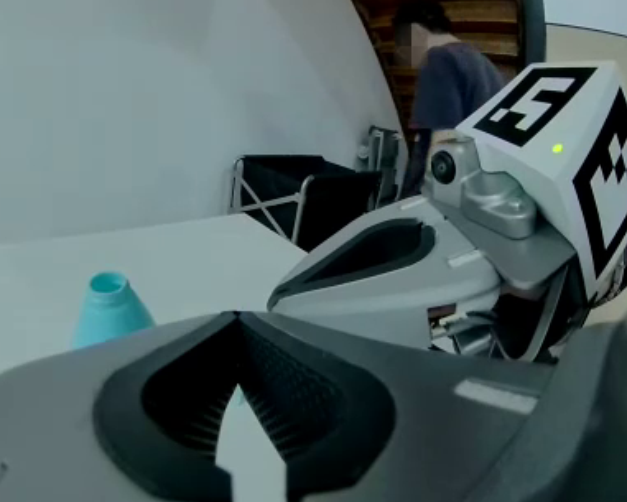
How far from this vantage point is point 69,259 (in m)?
0.281

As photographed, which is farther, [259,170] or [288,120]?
[288,120]

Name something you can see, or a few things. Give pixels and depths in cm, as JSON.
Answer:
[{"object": "bottle", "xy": [109, 310], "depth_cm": 11.7}]

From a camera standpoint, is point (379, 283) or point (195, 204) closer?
point (379, 283)

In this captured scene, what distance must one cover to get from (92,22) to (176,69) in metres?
0.425

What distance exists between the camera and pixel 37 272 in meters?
0.229

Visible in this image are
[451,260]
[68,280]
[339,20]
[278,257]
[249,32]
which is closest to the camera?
[451,260]

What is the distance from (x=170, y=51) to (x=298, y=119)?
935mm

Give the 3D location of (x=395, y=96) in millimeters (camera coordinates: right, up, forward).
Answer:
(971, 1580, 2378)

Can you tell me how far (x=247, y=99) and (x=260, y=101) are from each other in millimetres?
96

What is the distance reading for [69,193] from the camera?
0.694 m

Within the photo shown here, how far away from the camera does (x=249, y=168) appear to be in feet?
3.932

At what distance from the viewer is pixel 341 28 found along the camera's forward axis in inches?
56.18

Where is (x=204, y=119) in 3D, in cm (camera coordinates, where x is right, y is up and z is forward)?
(-51.3, 64.4, 101.3)

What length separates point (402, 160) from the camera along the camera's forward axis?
309.4 cm

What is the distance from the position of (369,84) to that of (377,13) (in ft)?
2.040

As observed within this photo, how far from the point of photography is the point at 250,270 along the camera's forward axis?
0.413 meters

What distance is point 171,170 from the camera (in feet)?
3.311
